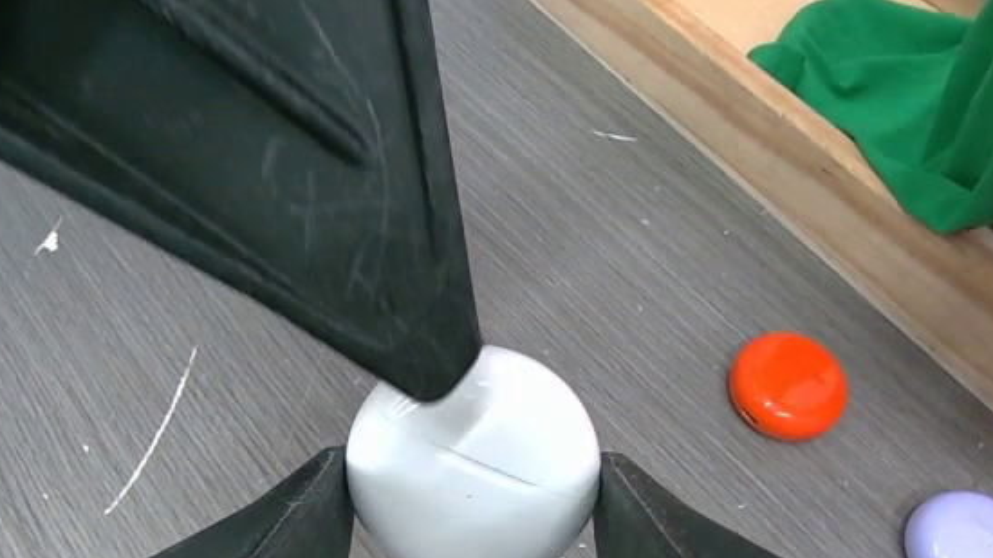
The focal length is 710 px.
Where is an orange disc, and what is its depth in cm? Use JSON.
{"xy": [788, 383], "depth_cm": 30.0}
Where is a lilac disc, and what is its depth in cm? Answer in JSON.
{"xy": [968, 537], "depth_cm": 27.2}
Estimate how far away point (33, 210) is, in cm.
34.1
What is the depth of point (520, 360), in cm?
13.5
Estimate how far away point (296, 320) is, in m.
0.095
